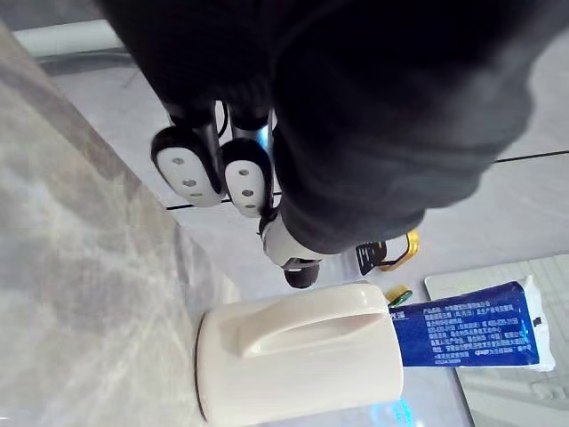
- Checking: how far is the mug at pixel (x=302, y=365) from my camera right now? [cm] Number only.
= 15.0
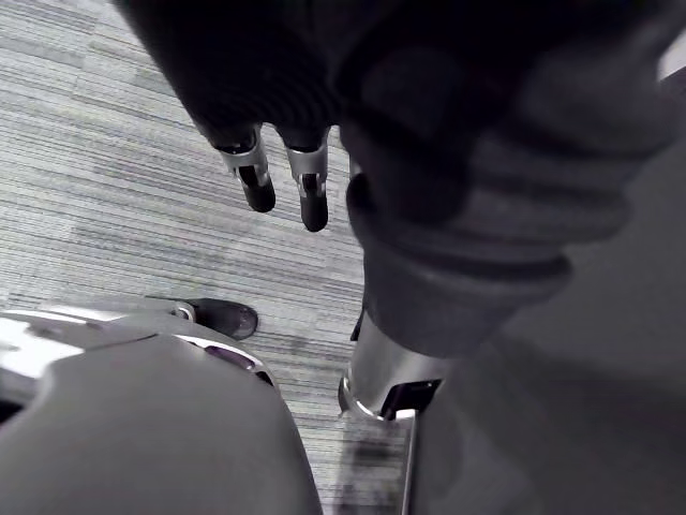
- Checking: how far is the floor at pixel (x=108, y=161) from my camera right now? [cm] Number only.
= 51.5
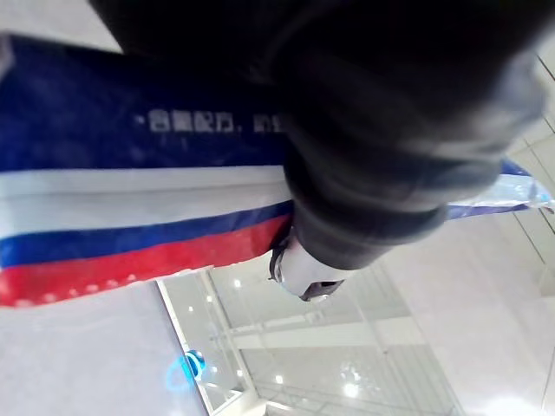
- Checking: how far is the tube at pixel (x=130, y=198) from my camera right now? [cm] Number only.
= 6.0
